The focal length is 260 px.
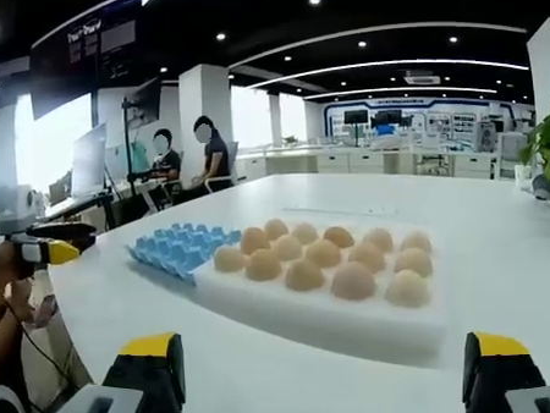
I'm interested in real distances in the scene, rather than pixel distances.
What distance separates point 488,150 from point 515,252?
10.452 feet

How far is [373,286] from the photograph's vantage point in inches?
8.55

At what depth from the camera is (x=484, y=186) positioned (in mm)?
701

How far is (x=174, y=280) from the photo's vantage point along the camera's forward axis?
1.202 feet

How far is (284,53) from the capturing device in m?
4.654

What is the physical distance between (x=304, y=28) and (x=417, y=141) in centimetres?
254.9

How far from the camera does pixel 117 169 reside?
3889 millimetres

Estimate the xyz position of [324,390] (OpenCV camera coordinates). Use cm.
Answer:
(3.1, 14.0, 15.8)

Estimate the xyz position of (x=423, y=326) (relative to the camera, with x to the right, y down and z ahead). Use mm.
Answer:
(116, 98, 167)

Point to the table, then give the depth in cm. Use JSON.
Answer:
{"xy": [540, 280], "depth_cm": 18.9}

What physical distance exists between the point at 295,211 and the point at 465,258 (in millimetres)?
426

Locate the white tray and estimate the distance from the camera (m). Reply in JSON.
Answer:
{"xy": [331, 323], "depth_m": 0.213}

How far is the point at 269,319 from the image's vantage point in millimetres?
257

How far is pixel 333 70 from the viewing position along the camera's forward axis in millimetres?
5336

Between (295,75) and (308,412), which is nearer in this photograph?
(308,412)

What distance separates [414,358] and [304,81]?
6628mm

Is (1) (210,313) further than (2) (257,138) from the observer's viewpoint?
No

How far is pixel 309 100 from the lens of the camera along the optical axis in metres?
6.181

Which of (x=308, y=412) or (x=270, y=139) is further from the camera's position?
(x=270, y=139)
